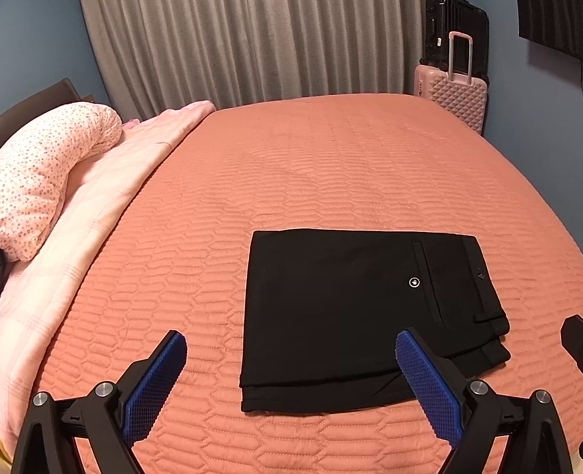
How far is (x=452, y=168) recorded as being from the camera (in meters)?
0.613

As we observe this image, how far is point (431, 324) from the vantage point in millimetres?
320

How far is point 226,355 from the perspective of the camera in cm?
32.6

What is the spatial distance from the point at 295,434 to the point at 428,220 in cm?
43.8

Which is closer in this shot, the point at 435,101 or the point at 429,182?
the point at 429,182

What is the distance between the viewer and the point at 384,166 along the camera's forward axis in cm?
62.9

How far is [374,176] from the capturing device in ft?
1.963

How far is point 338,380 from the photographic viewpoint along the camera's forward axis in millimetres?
287

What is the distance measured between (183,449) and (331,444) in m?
0.184

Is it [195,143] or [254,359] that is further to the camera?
[195,143]

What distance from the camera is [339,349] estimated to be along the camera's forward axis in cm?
31.4

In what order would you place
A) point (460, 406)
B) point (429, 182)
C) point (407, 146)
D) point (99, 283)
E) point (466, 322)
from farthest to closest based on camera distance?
point (407, 146) > point (429, 182) > point (99, 283) > point (466, 322) > point (460, 406)

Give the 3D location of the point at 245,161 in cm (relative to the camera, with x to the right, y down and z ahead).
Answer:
(-12.8, -21.6, 72.3)

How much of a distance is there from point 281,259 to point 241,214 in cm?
16.5

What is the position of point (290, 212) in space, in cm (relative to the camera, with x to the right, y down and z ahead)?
(-0.3, -4.8, 52.8)

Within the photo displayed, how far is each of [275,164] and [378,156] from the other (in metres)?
0.281

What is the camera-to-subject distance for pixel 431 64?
118.9 centimetres

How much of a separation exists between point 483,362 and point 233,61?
6.184ft

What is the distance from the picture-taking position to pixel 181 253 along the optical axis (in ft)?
1.572

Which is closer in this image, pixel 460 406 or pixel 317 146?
pixel 460 406

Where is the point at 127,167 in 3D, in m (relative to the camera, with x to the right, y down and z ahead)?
(-0.542, -0.240, 0.736)

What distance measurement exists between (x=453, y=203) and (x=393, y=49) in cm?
143.5

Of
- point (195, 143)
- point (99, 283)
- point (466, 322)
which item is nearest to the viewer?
point (466, 322)
